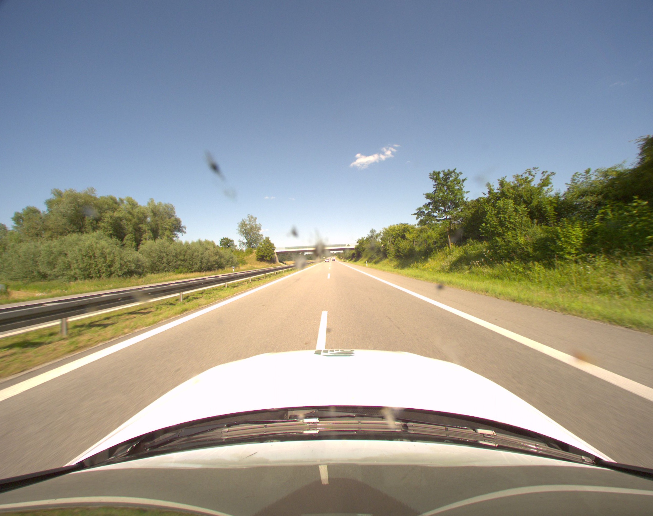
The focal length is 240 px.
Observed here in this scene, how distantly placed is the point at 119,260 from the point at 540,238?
5194 centimetres

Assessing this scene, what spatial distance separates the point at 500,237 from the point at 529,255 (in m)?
2.23

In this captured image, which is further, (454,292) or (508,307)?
(454,292)

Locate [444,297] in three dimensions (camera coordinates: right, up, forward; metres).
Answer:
(4.09, -1.48, 8.84)

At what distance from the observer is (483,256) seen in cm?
1852

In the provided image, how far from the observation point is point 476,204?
2527 cm

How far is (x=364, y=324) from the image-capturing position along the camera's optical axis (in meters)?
5.58

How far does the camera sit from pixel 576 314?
20.4 feet

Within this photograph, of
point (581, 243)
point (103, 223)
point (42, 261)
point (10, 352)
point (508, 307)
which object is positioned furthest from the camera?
point (103, 223)

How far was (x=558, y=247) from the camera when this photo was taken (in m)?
11.8

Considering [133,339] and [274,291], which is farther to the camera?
[274,291]

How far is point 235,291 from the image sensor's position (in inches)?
457

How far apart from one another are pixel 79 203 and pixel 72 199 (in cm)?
363

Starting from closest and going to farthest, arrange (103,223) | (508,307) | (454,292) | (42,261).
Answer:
(508,307)
(454,292)
(42,261)
(103,223)

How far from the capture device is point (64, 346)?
4.36m

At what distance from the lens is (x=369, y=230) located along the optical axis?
6954 centimetres

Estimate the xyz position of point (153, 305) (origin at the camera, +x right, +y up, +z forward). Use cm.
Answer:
(-628, -171, 863)

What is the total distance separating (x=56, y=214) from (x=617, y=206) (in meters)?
94.4

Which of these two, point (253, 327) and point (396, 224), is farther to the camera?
point (396, 224)

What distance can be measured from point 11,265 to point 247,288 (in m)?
68.4

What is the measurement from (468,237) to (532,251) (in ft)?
41.7

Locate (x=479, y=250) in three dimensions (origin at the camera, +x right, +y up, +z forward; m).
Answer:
(12.36, 0.50, 20.35)

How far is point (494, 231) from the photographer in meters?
16.3
